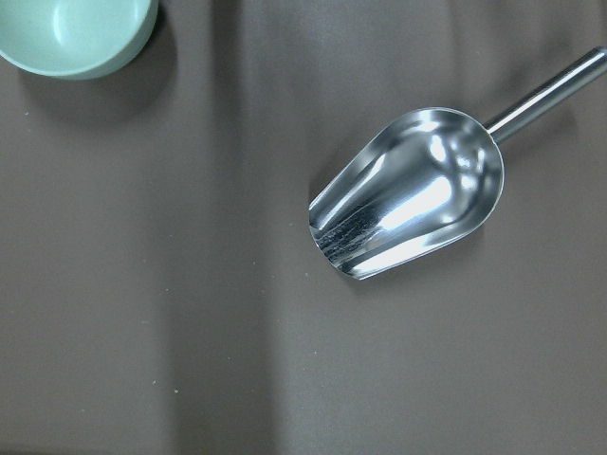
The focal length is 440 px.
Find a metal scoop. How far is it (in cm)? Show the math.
Position in the image: (424, 184)
Edges: (445, 108), (490, 214)
Span in the image = √((490 - 445)² + (214 - 108)²) = 115 px
Actual span ≈ 8.1 cm
Depth = focal length · actual span / span in the image = 440 · 8.1 / 115 = 31.0 cm
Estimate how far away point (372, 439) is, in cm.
34.5
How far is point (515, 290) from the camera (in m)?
0.340
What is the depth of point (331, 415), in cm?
34.7
